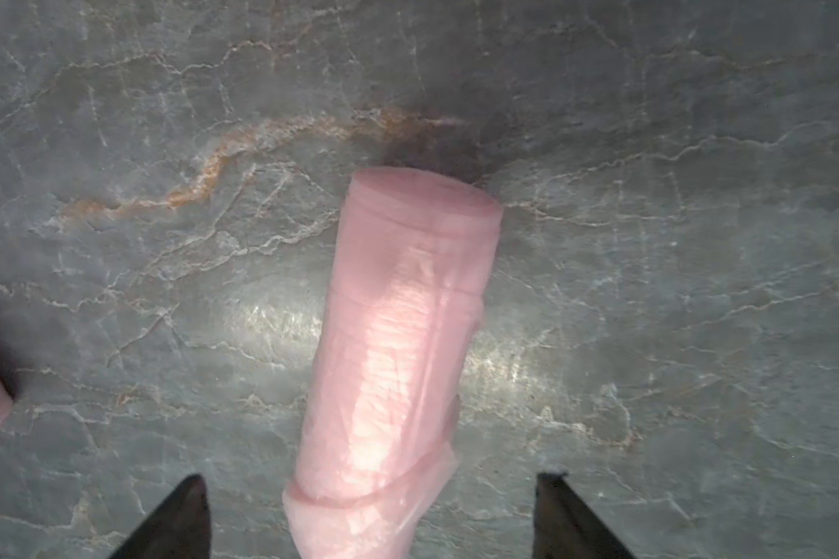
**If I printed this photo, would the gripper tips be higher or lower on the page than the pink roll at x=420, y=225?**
Lower.

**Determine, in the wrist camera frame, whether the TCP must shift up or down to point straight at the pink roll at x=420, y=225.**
Up.

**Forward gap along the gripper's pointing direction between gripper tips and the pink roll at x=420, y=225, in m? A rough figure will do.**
Roughly 0.05 m.

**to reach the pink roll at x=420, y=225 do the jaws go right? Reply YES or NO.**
YES.

